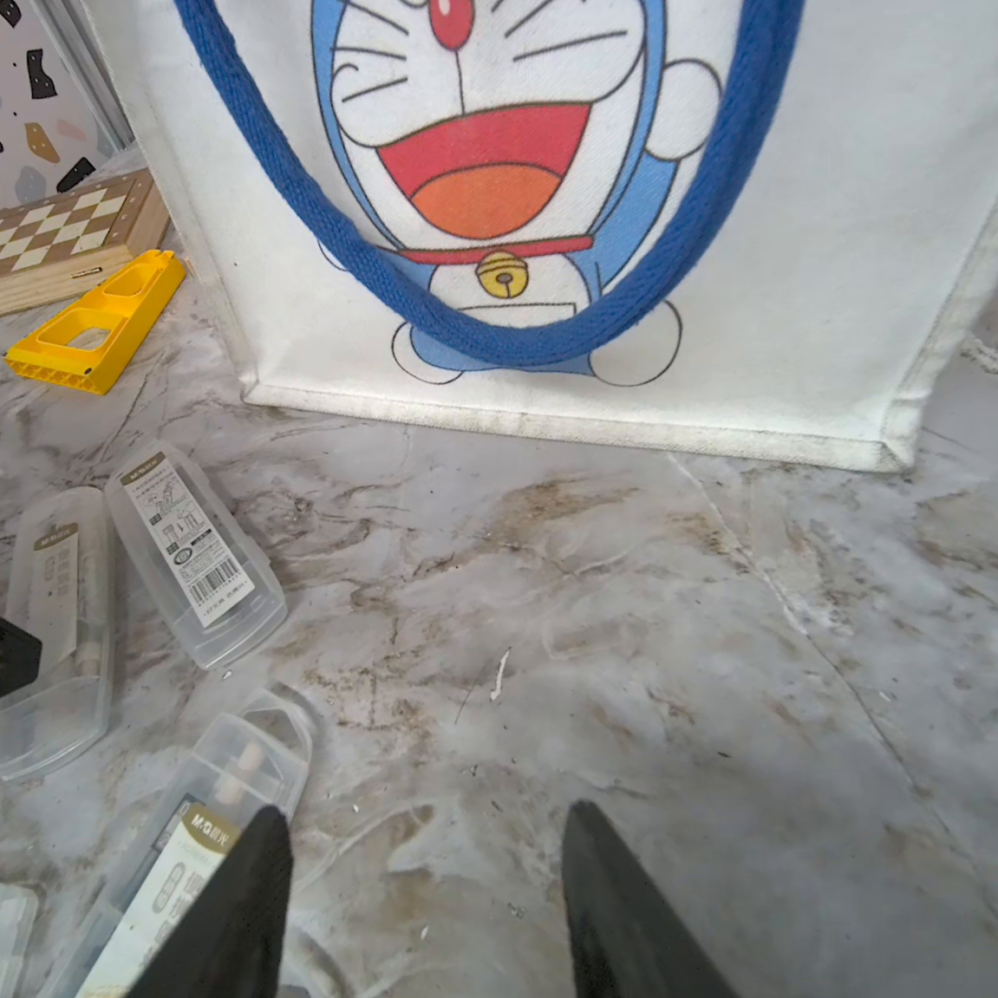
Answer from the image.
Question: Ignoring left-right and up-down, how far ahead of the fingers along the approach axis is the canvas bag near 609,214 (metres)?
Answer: about 0.150 m

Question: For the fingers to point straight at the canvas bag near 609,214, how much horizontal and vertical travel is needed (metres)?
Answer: right by 0.059 m, up by 0.081 m

